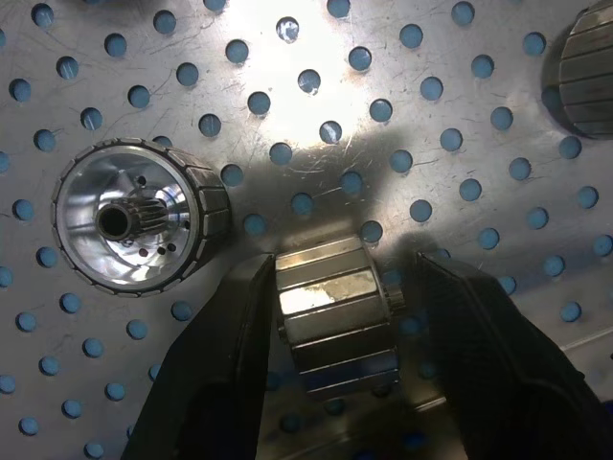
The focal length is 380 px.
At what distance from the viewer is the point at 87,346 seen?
0.374ft

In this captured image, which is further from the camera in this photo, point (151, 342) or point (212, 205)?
point (151, 342)

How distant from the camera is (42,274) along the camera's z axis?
11.2cm

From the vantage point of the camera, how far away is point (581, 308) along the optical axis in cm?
10.8

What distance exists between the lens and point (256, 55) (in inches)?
4.06

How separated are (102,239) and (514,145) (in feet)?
0.362

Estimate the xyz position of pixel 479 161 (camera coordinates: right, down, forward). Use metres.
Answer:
(0.050, -0.021, 0.105)

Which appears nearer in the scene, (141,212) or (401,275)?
(141,212)

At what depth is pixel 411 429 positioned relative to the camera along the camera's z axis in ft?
0.366

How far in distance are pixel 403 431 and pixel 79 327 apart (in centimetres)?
10.3

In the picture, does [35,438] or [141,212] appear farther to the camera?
[35,438]

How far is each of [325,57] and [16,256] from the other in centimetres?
10.7

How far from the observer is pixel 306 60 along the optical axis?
10.3 centimetres

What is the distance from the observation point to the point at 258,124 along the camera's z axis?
4.15 inches

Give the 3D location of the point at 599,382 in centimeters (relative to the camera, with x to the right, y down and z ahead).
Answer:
(8.8, 4.4, 10.9)

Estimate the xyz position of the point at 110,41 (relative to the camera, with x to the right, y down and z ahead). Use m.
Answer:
(-0.053, -0.054, 0.103)

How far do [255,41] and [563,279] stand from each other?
0.111 metres

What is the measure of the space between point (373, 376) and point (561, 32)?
10.4 cm

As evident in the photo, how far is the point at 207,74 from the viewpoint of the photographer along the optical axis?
10.4 centimetres

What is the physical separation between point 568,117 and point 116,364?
0.149 meters

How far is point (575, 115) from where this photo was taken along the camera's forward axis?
0.098m
